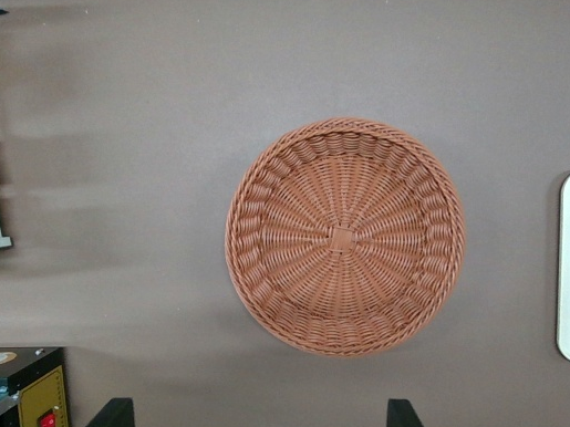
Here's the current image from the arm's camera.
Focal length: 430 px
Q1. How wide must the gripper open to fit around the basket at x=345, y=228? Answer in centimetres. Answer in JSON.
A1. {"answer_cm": 29.1}

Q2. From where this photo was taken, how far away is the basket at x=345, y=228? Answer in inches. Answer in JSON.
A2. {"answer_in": 22.3}

